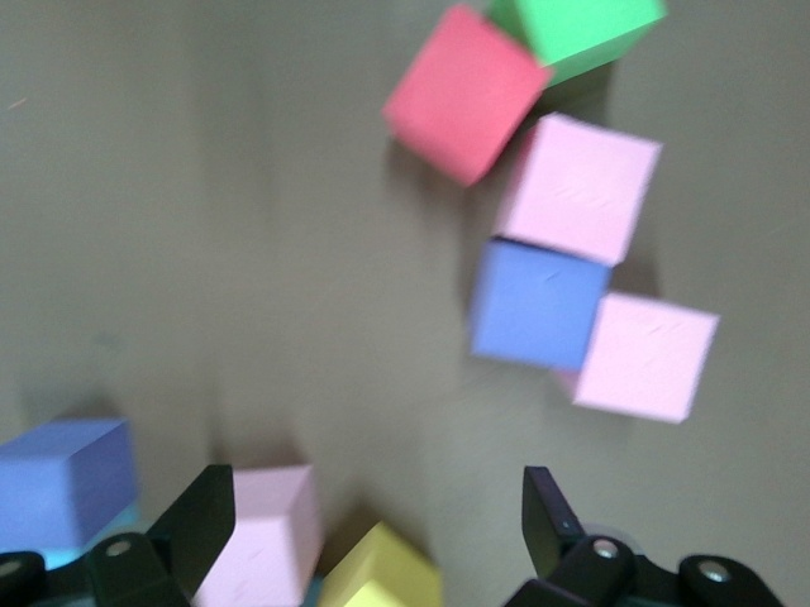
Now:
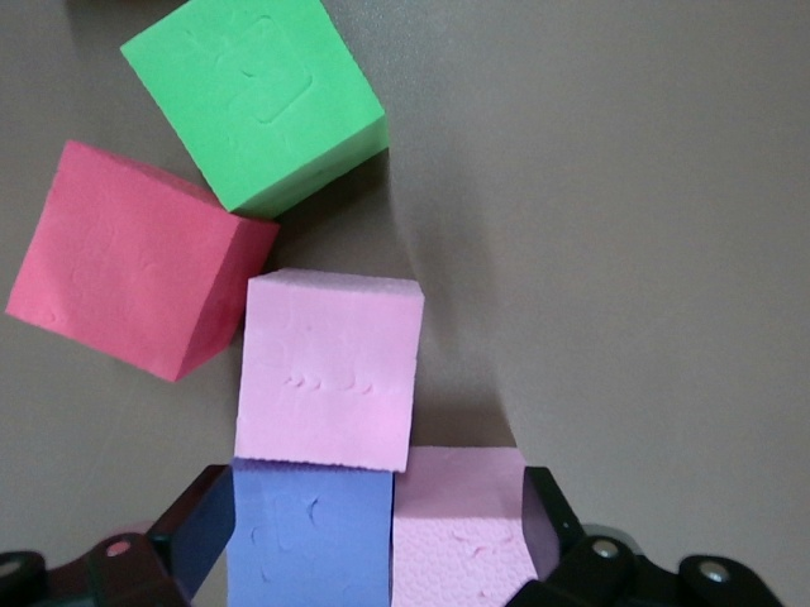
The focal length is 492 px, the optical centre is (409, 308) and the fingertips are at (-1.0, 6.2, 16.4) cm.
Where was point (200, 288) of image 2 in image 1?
[511, 114]
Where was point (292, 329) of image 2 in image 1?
[566, 154]
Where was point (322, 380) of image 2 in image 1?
[578, 191]
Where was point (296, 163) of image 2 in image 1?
[605, 37]
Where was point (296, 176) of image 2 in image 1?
[590, 50]
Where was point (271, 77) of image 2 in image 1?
out of view
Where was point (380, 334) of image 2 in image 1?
[623, 166]
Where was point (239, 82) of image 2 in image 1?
out of view
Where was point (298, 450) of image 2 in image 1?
[554, 234]
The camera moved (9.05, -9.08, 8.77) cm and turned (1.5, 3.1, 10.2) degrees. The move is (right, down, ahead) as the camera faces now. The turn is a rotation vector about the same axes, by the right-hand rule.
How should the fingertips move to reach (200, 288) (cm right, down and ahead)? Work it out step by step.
Match in image 1: (511, 114)
Lens distortion: small
With the camera's turn undone = (511, 114) rotated by (-1.5, -3.1, -10.2) degrees = (449, 118)
Shift in x = 449 - 200 = 249 px
Pixels from centre = 449 - 409 = 40 px
Depth = (focal length * move right - pixels from centre * move ahead) / shift = (492 * 9.05 - 40 * 8.77) / 249 = (4452.6 - 350.8) / 249 = 4101.8 / 249 = 16.5 cm
Right of the camera = (x - centre x) * depth / focal length = (200 - 409) * 16.5 / 492 = -7.0 cm
Down from the camera = (y - centre y) * depth / focal length = (288 - 308) * 16.5 / 492 = -0.7 cm
From the fingertips = (right, down, depth) - fingertips = (-7.0, -0.7, 16.5) - (-1.0, 6.2, 16.4) = (-6.0, -6.9, 0.1) cm
Between the fingers? no
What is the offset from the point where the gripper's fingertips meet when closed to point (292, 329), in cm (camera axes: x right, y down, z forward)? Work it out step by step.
Match in image 1: (566, 154)
Lens distortion: small
With the camera's turn undone = (566, 154) rotated by (-1.5, -3.1, -10.2) degrees = (508, 148)
Shift in x = 508 - 292 = 216 px
Pixels from centre = 508 - 409 = 99 px
Depth = (focal length * move right - pixels from centre * move ahead) / shift = (492 * 9.05 - 99 * 8.77) / 216 = (4452.6 - 868.23) / 216 = 3584.37 / 216 = 16.6 cm
Right of the camera = (x - centre x) * depth / focal length = (292 - 409) * 16.6 / 492 = -3.9 cm
Down from the camera = (y - centre y) * depth / focal length = (329 - 308) * 16.6 / 492 = 0.7 cm
From the fingertips = (right, down, depth) - fingertips = (-3.9, 0.7, 16.6) - (-1.0, 6.2, 16.4) = (-2.9, -5.5, 0.2) cm
Between the fingers? no
